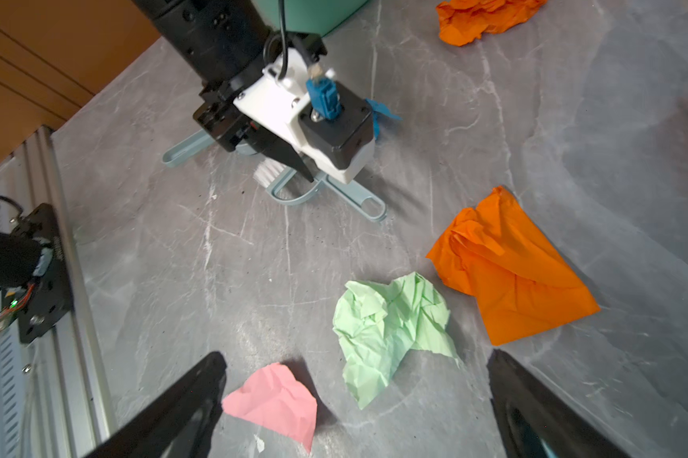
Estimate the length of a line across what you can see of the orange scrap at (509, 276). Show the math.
True size ≈ 7.6 cm
Endpoints: (477, 302), (551, 244)
Size in pixels = √((551 - 477)² + (302 - 244)²) = 94 px
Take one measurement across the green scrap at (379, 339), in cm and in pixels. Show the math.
True size ≈ 8.2 cm
Endpoints: (341, 347), (445, 326)
Size in pixels = √((445 - 341)² + (347 - 326)²) = 106 px
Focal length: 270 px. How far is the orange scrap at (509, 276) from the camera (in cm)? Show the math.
Depth = focal length · true size / size in pixels = 270 · 7.6 / 94 = 21.8 cm
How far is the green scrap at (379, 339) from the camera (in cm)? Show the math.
Depth = focal length · true size / size in pixels = 270 · 8.2 / 106 = 20.9 cm
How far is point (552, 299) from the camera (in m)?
0.196
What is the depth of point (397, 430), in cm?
20.4
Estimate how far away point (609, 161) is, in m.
0.228
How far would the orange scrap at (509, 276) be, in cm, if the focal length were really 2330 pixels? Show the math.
Depth = focal length · true size / size in pixels = 2330 · 7.6 / 94 = 188.4 cm
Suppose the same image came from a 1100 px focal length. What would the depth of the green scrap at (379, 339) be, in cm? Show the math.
Depth = focal length · true size / size in pixels = 1100 · 8.2 / 106 = 85.1 cm
